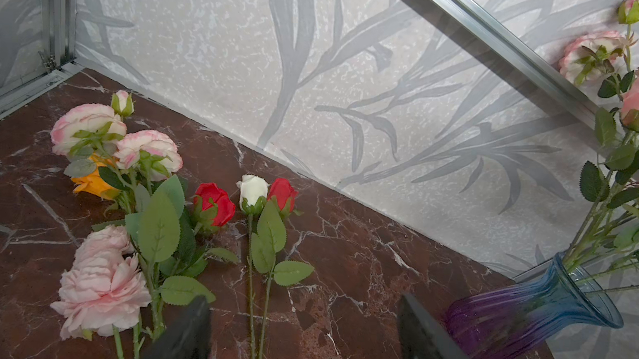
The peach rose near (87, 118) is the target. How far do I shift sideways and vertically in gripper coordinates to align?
It's 0.249 m left and 0.025 m down.

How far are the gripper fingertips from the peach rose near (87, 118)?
I estimate 0.354 m.

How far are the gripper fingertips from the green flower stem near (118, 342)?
I estimate 0.281 m.

